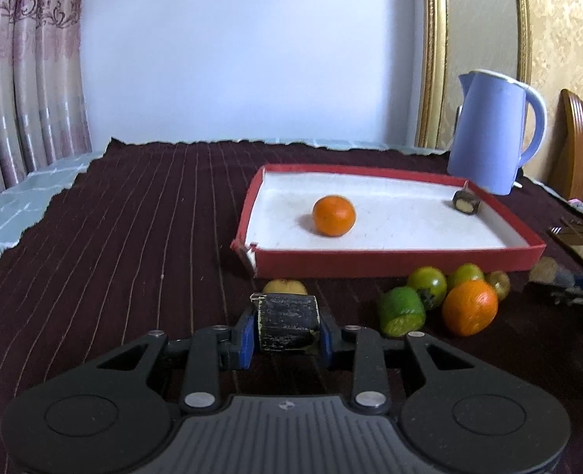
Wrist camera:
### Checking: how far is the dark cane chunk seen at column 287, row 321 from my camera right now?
The dark cane chunk seen at column 287, row 321 sits 130 millimetres from the camera.

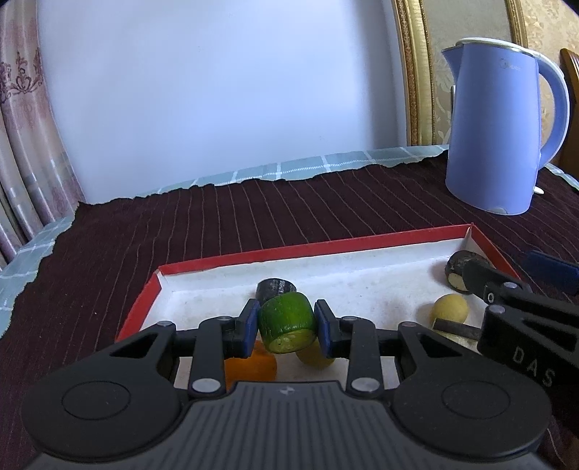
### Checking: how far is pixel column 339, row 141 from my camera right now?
Pixel column 339, row 141 sits 751 millimetres from the camera.

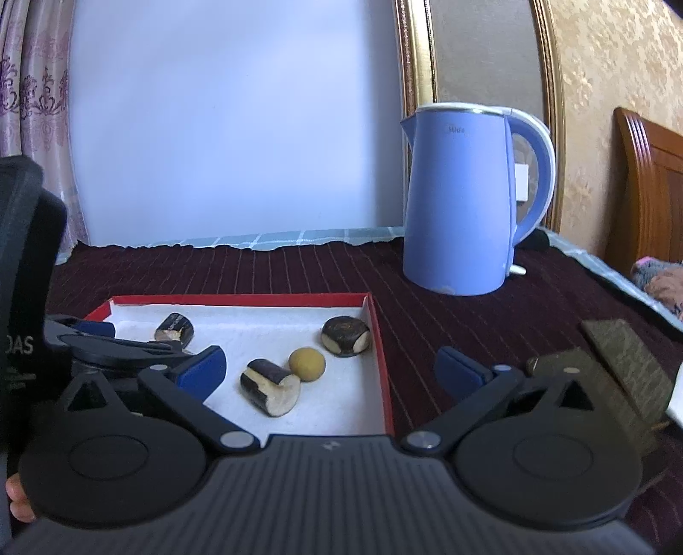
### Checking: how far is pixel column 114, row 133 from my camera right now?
Pixel column 114, row 133 sits 850 millimetres from the camera.

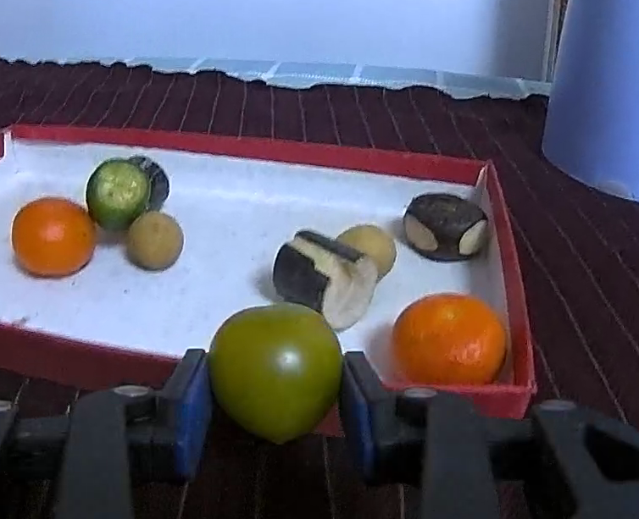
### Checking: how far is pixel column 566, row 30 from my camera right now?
Pixel column 566, row 30 sits 425 millimetres from the camera.

